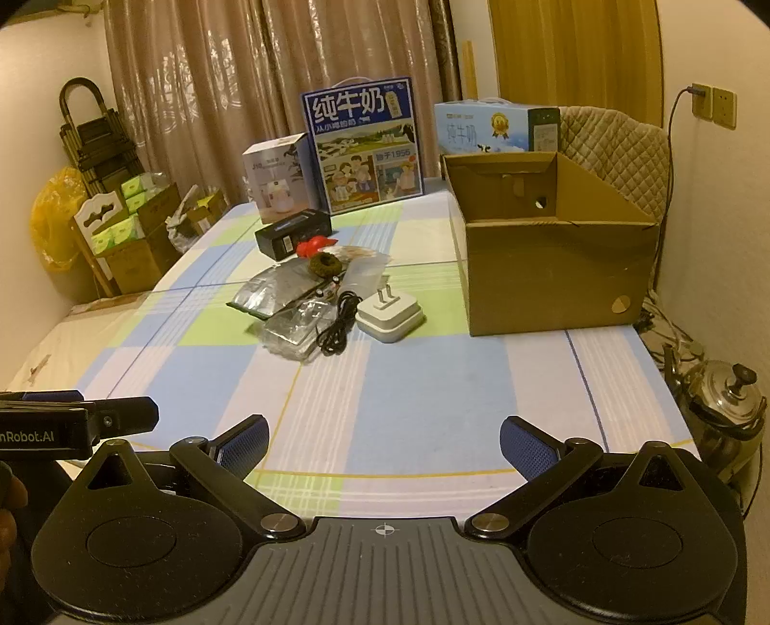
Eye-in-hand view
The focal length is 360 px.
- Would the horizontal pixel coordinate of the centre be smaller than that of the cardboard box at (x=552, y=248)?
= yes
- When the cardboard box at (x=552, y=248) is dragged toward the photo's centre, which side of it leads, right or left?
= left
